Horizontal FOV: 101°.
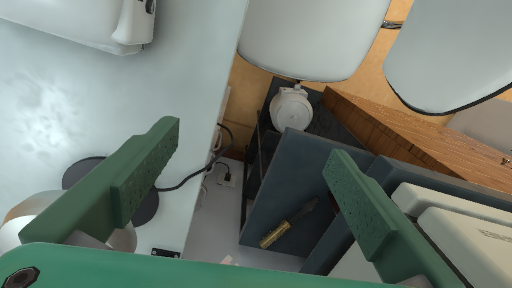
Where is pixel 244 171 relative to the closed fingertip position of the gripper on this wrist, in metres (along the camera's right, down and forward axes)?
(-0.054, 0.126, 0.837)

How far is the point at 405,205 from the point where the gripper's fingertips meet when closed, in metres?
0.17

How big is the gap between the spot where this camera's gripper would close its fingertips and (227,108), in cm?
101.0

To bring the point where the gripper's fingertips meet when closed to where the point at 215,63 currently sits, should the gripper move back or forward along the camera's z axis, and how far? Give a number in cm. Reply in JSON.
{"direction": "forward", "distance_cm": 16.3}

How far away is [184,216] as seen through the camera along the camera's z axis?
1.472ft

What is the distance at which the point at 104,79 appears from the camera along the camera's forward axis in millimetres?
317

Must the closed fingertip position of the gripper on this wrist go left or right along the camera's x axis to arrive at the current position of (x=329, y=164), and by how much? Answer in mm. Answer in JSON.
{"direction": "right", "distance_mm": 52}

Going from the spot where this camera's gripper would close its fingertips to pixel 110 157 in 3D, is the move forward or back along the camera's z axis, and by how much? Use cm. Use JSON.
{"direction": "back", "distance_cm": 6.1}

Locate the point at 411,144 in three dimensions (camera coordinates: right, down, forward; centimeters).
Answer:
(33.6, 0.1, 45.5)

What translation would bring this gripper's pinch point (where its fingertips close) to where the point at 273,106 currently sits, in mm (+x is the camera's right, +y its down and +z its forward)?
(71, -155, 710)

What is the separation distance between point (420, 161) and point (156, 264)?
1.705 feet

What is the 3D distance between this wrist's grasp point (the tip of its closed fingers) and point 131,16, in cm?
20.6

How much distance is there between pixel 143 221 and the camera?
43.9 cm

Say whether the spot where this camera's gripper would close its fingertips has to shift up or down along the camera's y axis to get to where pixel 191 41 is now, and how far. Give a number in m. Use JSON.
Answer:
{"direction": "up", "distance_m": 0.146}

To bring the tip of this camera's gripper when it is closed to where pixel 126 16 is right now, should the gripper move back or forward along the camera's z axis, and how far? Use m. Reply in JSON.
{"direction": "forward", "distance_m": 0.074}

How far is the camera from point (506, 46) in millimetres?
317

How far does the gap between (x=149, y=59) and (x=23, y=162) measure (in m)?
0.32

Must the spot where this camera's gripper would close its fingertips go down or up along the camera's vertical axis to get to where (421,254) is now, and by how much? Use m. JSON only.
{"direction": "down", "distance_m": 0.037}

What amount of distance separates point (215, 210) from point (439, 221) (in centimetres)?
72.2

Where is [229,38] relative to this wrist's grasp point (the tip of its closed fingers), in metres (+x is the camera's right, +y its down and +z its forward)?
(-0.037, -0.150, 0.148)
